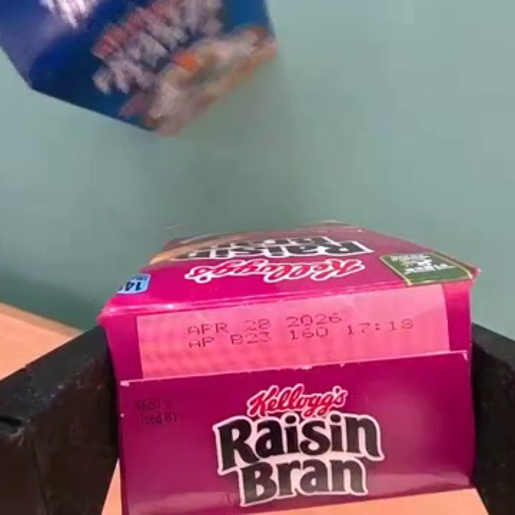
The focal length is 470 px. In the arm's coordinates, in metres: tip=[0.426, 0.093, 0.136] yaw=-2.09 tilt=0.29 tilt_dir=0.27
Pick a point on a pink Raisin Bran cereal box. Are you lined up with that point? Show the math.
Pink Raisin Bran cereal box: at (289, 386)
Spot straight below the gripper: (297, 338)
Error right in the image ≈ 0.002 m
Error up in the image ≈ -0.001 m
Image right, in the arm's axes = (cos(yaw), sin(yaw)) = (cos(-2.09), sin(-2.09)) = (-0.496, -0.868)
Image up, in the arm's axes = (-sin(yaw), cos(yaw)) = (0.868, -0.496)
Move = error right × image right + error up × image up = 0.002 × (-0.496, -0.868) + (-0.001) × (0.868, -0.496) = (-0.002, -0.001) m
Goal = tip + move = (0.426, 0.093) + (-0.002, -0.001) = (0.424, 0.092) m
Distance to move = √((-0.002)² + (-0.001)²) = 0.002 m
Lined up (within 0.02 m)? 0.002 < 0.02, so yes
